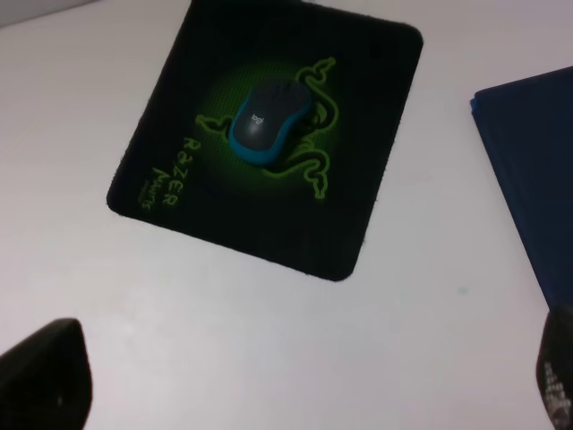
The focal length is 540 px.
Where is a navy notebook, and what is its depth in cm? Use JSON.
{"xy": [524, 116], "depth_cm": 50.3}
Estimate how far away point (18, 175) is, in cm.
54.3
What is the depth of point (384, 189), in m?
0.507
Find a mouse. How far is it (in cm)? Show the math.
Pixel: (275, 103)
Edges: (242, 158), (293, 80)
Size in pixels = sqrt((293 - 242)**2 + (158 - 80)**2) = 93 px
Actual size ~ 9.1 cm
Depth = focal length * actual size / size in pixels = 540 * 9.1 / 93 = 52.8 cm
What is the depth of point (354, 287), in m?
0.482
